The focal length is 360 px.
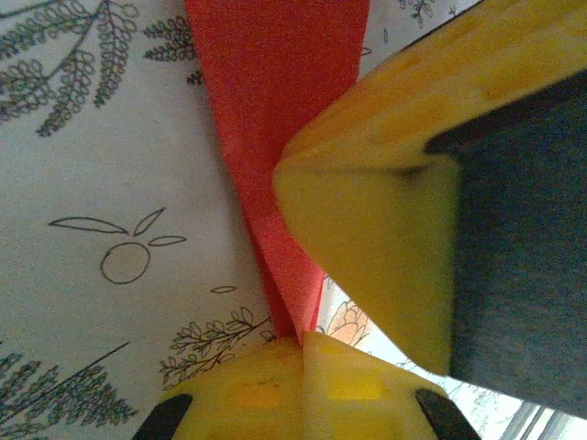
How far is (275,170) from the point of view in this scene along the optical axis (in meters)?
0.07

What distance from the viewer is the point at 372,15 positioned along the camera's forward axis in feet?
0.29

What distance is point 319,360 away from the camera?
0.247 ft

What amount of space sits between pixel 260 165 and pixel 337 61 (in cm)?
3.0

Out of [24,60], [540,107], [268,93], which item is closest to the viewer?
[540,107]

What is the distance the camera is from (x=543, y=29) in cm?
4.5

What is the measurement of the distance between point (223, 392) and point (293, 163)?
4.4cm

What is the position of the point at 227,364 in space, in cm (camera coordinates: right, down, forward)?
(-1.5, 3.1, 7.6)

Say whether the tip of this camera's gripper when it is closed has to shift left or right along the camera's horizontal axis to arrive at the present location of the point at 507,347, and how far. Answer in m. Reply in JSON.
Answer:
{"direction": "right", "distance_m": 0.025}

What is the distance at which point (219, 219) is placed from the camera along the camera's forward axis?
0.07m

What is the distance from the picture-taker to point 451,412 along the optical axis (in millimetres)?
57

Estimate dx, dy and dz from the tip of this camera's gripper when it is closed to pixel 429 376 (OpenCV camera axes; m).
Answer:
(0.051, 0.027, 0.046)

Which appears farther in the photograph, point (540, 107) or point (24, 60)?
point (24, 60)

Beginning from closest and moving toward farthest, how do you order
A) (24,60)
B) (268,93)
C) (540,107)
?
(540,107), (24,60), (268,93)

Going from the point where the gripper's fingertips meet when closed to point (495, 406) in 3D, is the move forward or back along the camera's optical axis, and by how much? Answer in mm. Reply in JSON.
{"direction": "forward", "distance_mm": 95}

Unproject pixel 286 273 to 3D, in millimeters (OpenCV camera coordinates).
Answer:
(-2, 12, 83)

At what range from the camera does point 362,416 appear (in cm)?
5.8

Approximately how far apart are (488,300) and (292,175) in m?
0.04

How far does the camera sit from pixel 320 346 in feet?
0.27

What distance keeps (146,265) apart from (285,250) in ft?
0.10

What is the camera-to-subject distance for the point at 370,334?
11.3cm

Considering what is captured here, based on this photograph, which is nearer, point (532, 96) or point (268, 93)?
point (532, 96)

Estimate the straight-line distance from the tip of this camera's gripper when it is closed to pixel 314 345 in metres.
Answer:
0.01

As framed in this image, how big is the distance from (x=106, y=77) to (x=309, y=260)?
0.181 ft

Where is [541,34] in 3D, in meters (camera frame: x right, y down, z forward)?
(0.030, -0.023, 0.043)

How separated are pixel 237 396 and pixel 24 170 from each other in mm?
51

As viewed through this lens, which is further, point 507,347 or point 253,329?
point 253,329
